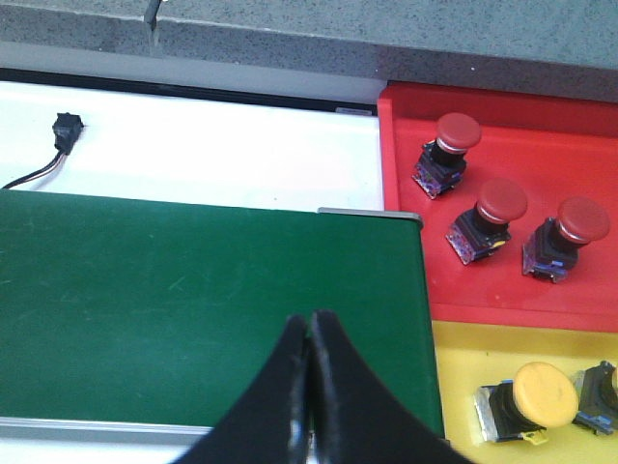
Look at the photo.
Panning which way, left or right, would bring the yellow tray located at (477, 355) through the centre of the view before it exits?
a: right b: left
a
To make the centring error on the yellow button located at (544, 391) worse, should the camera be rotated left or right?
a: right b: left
b
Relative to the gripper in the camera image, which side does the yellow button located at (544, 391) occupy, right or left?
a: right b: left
a
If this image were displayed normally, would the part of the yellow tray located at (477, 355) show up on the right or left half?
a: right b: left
a
